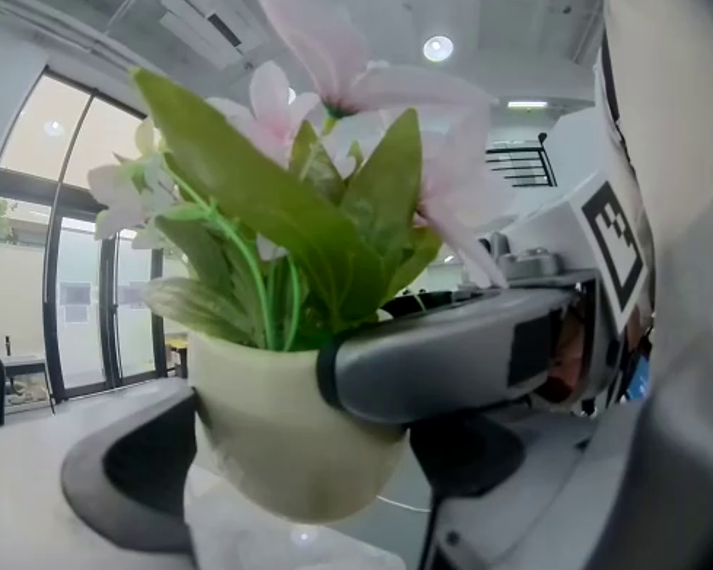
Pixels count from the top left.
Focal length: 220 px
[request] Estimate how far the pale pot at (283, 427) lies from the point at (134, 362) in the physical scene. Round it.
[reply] ~369 cm.
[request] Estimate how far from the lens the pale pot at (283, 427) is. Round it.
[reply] ~7 cm.
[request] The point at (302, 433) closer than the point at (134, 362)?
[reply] Yes.
